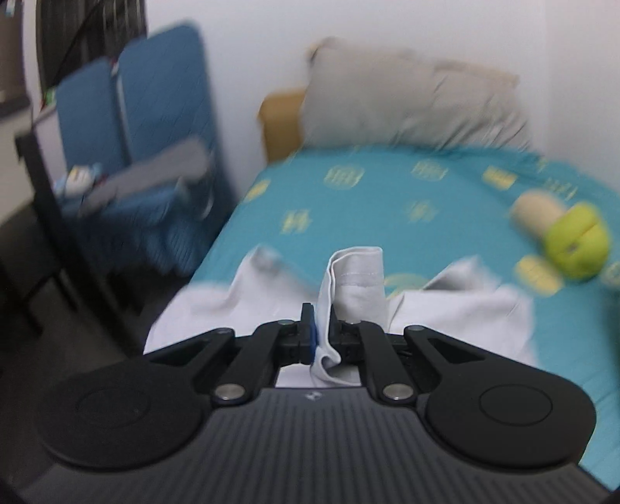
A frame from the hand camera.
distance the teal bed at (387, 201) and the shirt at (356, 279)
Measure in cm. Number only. 37.6
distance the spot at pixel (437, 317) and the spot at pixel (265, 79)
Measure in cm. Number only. 90.6
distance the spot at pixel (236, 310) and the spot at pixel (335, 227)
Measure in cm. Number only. 20.6
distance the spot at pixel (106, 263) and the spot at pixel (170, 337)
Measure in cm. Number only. 63.5
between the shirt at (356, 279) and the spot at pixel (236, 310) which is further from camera spot at pixel (236, 310)
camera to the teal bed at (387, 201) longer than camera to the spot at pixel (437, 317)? Yep.
